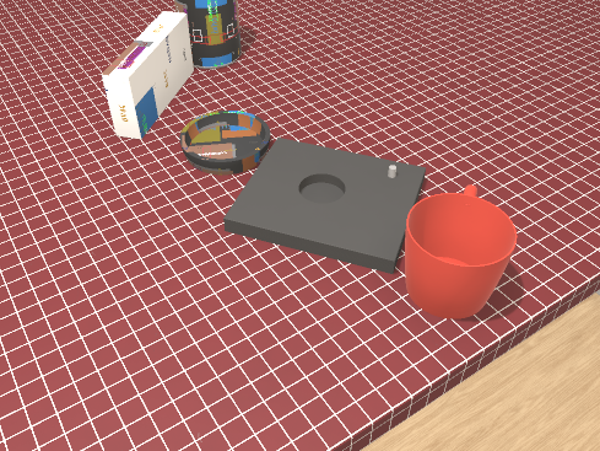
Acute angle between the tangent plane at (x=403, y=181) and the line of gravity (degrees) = 90
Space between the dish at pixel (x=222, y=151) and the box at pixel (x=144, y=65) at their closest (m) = 0.047
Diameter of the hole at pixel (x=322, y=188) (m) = 0.042
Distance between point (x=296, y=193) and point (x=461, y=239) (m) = 0.146
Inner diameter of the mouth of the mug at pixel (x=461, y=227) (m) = 0.073
